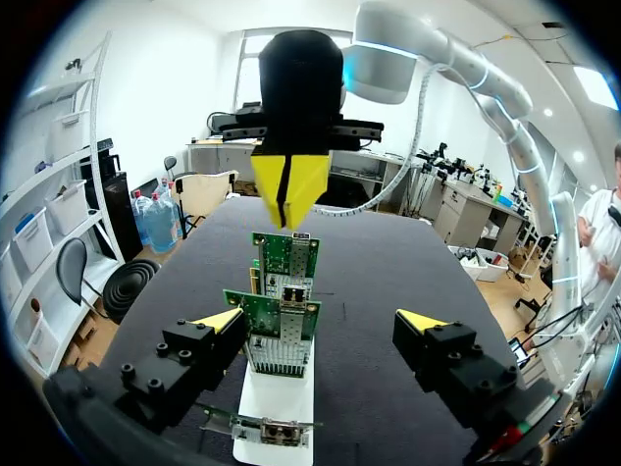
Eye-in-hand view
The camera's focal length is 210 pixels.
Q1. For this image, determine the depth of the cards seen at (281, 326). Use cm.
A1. roughly 13.2cm

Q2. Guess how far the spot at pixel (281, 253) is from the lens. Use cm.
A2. roughly 19.9cm

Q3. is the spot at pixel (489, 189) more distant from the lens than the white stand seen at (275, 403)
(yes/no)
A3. yes

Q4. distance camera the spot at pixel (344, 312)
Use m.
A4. roughly 0.300m

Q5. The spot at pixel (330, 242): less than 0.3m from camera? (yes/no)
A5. no

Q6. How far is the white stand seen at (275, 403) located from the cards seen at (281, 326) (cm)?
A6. roughly 12.3cm

